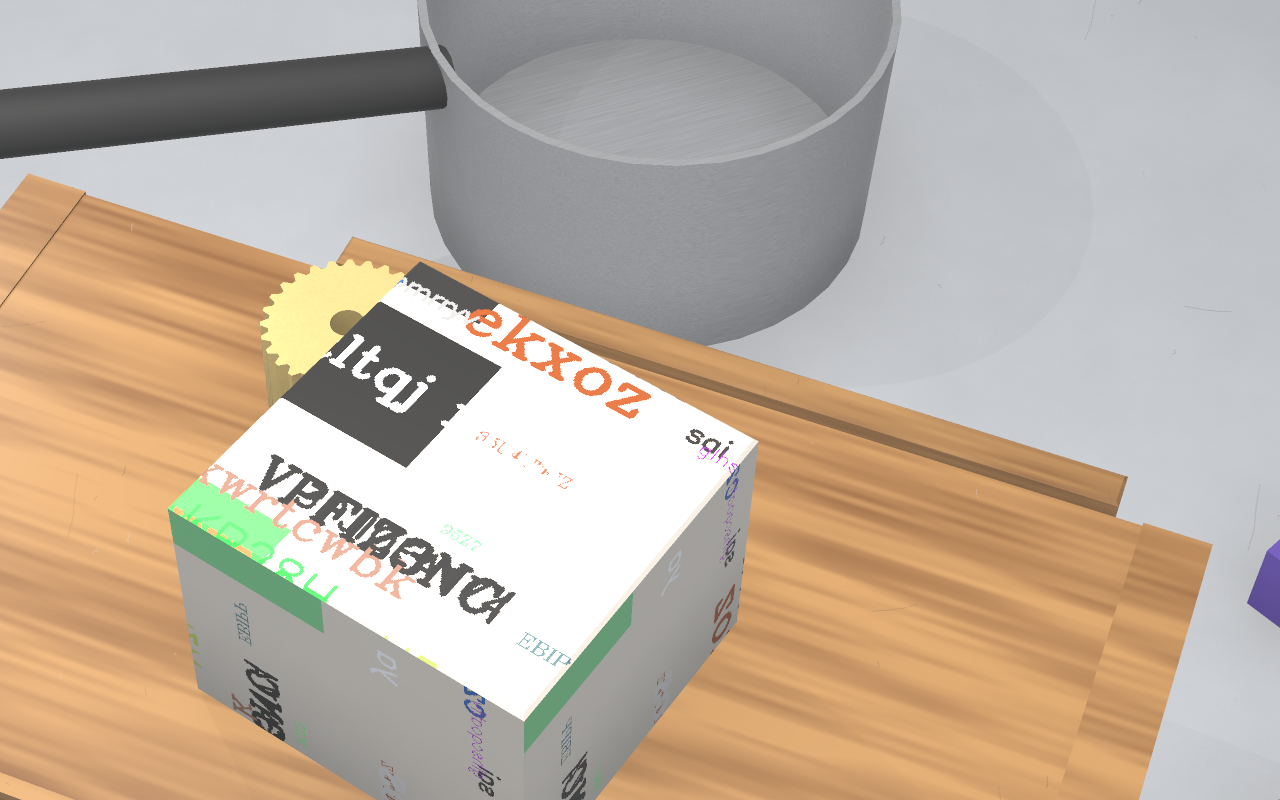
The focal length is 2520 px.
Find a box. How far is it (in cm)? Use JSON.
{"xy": [464, 555], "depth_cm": 47.0}
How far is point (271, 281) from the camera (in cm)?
59.7
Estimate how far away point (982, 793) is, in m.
0.514
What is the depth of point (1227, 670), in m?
0.823
